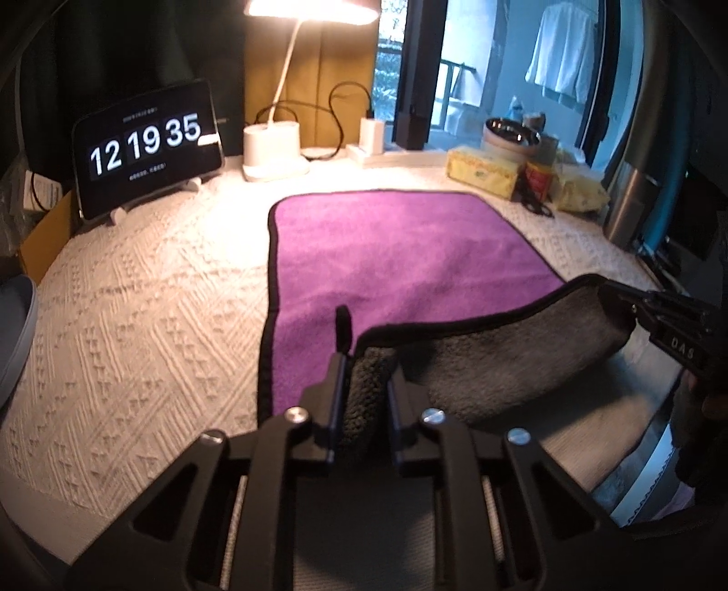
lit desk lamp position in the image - [273, 150]
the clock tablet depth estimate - 278 millimeters.
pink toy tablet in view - No.
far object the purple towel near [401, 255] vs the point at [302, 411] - The purple towel near [401, 255].
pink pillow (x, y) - No pink pillow visible.
